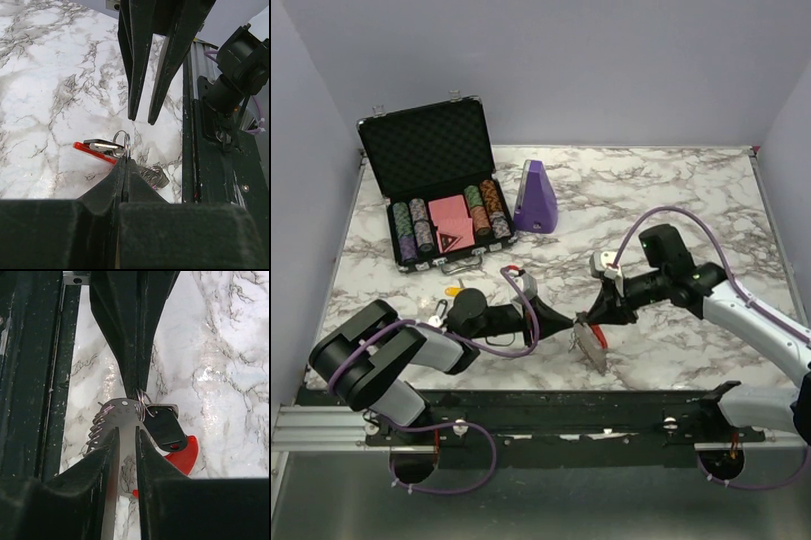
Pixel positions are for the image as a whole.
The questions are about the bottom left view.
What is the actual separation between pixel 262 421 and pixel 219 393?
5.3 cm

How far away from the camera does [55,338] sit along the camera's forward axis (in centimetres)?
33.7

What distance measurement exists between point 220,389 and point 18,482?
276 millimetres

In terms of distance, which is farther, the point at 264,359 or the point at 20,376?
the point at 20,376

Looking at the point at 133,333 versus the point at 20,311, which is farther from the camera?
the point at 20,311

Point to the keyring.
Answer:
(165, 427)

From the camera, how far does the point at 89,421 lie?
0.299 metres

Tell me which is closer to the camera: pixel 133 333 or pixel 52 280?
pixel 133 333

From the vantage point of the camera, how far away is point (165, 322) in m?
0.312

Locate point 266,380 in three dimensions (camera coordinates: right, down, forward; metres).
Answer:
(0.145, -0.027, 0.280)

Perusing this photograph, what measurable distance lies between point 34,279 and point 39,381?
150 mm

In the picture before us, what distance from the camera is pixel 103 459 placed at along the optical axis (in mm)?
100

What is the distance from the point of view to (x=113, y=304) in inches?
6.40

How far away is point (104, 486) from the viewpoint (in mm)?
85

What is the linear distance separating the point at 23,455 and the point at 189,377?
212 millimetres

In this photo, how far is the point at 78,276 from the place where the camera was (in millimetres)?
179

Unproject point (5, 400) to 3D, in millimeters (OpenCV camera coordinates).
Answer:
(-159, -6, 321)

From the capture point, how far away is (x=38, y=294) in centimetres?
34.9
